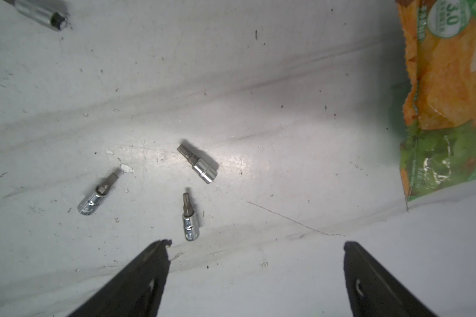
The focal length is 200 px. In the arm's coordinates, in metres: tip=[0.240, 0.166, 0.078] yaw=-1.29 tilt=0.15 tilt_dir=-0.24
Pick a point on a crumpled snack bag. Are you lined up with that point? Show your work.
Crumpled snack bag: at (473, 82)
Where the gripper would land: (252, 177)
Offset right in the picture ≈ 0.128 m
Offset up in the picture ≈ 0.070 m
Picture right, in the arm's axes = (cos(yaw), sin(yaw)) = (cos(-1.29), sin(-1.29)) = (0.277, -0.961)
Picture up, in the arm's axes = (-sin(yaw), cos(yaw)) = (0.961, 0.277)
Move = offset right × picture right + offset up × picture up = 0.128 × (0.277, -0.961) + 0.070 × (0.961, 0.277) = (0.103, -0.104) m
New position = tip + move = (0.240, 0.166) + (0.103, -0.104) = (0.343, 0.062) m
Distance to move = √(0.103² + (-0.104)²) = 0.146 m
Lined up (within 0.02 m)? 0.146 ≥ 0.02, so no
